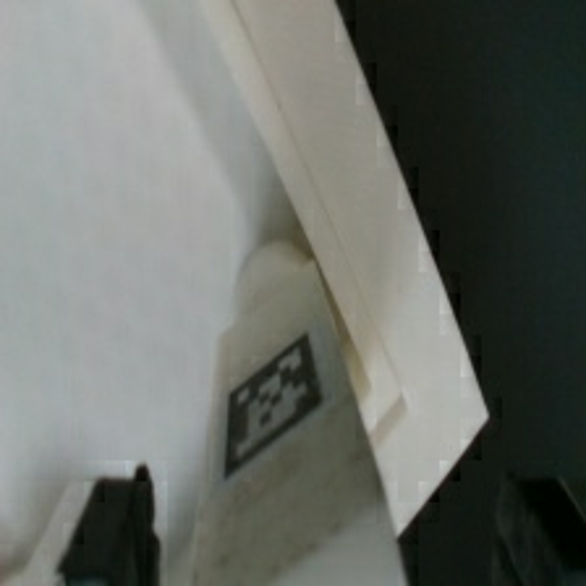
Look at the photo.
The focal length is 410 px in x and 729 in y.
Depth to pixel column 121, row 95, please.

Approx. 12.5 cm.

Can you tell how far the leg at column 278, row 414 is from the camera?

Approx. 7.8 cm.

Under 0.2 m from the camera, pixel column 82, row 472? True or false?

True.

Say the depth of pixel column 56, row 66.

Approx. 12.1 cm.

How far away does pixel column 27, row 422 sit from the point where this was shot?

Approx. 13.8 cm.

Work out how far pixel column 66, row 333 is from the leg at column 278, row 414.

Approx. 9.1 cm.

